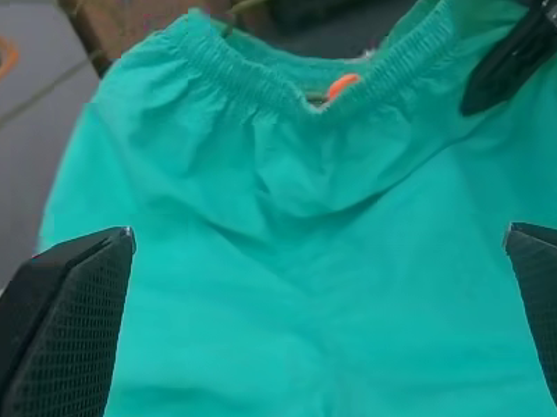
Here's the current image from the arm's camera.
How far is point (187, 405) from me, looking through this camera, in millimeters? Estimated at 298 millimeters.
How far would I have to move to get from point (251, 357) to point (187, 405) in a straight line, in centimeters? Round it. 4 centimeters
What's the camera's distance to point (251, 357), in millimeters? 313 millimeters.
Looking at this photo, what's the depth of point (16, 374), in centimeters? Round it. About 6 centimeters from the camera.
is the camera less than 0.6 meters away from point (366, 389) yep
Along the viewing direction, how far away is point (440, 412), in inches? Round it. It's roughly 10 inches from the lens.
